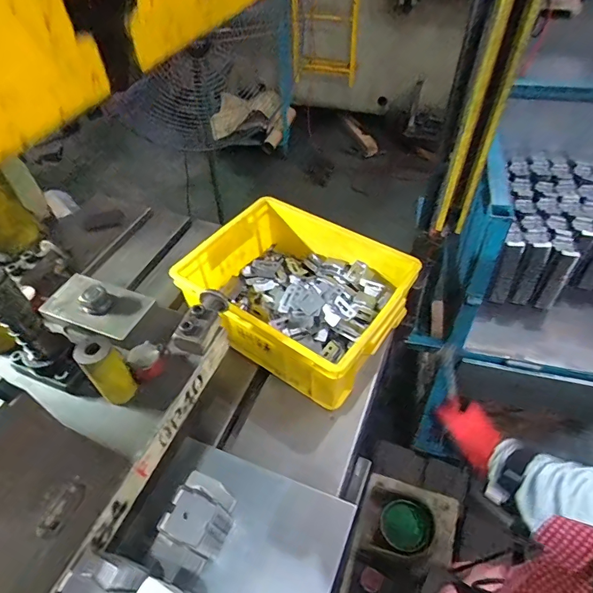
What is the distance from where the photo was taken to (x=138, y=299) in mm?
605

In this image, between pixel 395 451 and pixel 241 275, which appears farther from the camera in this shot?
pixel 395 451

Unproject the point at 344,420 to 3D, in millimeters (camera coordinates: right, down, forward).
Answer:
(73, 190, 639)

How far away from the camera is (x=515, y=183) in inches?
50.59

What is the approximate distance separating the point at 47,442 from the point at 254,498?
0.879ft

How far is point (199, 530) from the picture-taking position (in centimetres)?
47.4

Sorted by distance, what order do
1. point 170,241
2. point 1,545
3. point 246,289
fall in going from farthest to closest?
point 170,241, point 246,289, point 1,545

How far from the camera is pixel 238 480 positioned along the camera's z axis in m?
0.581

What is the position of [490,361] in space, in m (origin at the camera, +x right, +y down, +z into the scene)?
(0.483, 0.163, 1.036)

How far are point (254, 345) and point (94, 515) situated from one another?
1.058ft

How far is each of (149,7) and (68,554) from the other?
49.0 cm

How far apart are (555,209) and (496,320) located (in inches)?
14.39

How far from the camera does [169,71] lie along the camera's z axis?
163.1cm

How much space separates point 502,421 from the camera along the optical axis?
1510 millimetres

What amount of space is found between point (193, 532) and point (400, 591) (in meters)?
0.329

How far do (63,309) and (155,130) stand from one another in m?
1.570

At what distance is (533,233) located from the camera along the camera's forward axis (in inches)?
42.57

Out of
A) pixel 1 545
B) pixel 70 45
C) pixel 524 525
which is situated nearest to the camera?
pixel 70 45

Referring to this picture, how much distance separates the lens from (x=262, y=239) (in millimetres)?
852

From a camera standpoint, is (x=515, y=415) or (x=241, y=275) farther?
(x=515, y=415)

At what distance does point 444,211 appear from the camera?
84.4 centimetres

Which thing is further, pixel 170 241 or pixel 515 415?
pixel 515 415

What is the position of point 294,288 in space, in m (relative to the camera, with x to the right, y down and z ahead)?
(-0.004, -0.013, 0.694)
